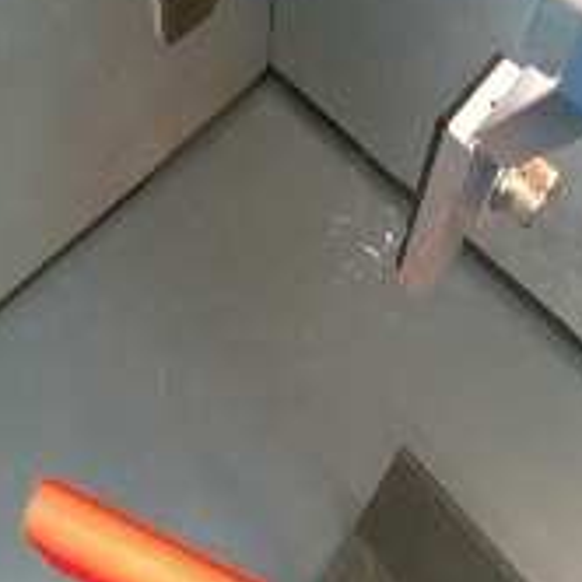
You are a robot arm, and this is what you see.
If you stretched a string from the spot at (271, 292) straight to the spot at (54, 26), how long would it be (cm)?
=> roughly 17.7 cm
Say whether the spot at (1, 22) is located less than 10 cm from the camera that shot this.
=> No
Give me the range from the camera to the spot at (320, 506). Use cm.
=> 28.2 cm from the camera.
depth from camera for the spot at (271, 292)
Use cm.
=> About 33.1 cm.
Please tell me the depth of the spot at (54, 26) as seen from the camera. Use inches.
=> Depth: 12.2 in.
